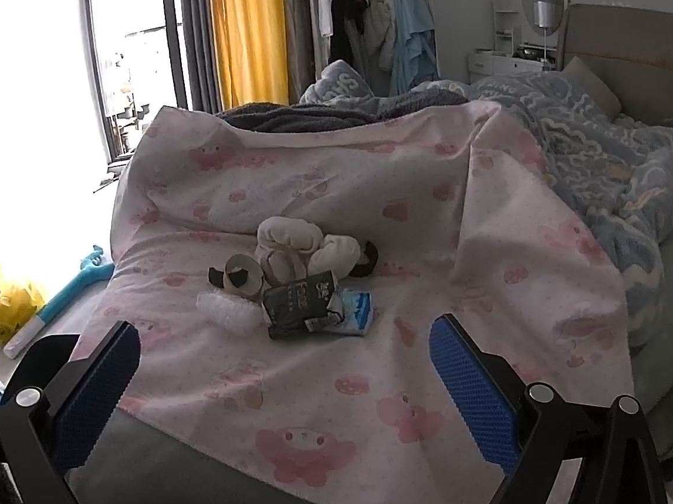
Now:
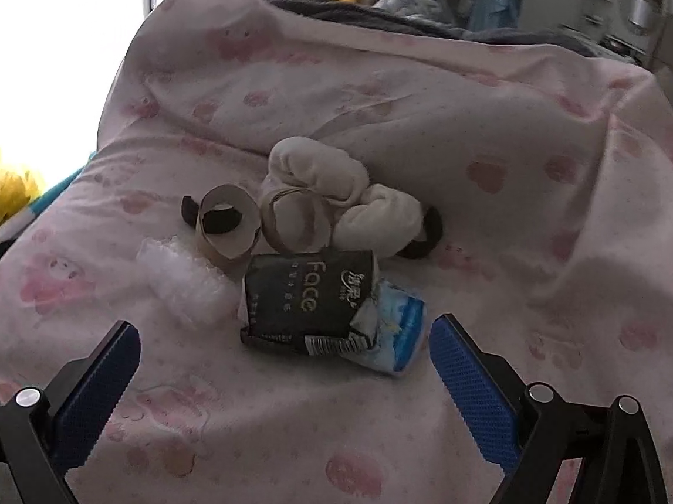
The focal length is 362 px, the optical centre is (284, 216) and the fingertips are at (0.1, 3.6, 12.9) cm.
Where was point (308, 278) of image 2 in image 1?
[298, 291]
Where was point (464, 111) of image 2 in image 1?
[372, 175]
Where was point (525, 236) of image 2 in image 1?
[435, 242]
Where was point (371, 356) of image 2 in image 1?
[344, 325]
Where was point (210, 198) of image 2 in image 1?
[228, 264]
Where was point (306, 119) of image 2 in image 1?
[274, 204]
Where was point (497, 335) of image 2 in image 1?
[426, 305]
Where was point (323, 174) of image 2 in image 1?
[293, 237]
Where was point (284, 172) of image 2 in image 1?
[268, 240]
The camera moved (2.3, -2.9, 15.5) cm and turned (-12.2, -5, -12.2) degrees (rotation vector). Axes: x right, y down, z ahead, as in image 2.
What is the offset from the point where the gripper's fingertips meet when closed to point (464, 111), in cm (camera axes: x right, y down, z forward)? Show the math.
Match in image 1: (372, 175)
Lens distortion: too large to triangulate
Estimated depth ≈ 24.0 cm
Right of the camera ≈ 13.6 cm
Down from the camera ≈ -7.9 cm
Offset = (right, down, depth) − fingertips = (13.6, -7.9, 24.0) − (0.1, 3.6, 12.9) = (13.5, -11.5, 11.1) cm
If I closed now, would that point be between the fingertips? no
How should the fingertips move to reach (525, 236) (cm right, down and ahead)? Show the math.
Match in image 1: (435, 242)
Lens distortion: too large to triangulate
Estimated depth ≈ 23.7 cm
Right of the camera ≈ 18.9 cm
Down from the camera ≈ 1.6 cm
Offset = (right, down, depth) − fingertips = (18.9, 1.6, 23.7) − (0.1, 3.6, 12.9) = (18.8, -2.0, 10.8) cm
If I closed now, would that point be between the fingertips? no
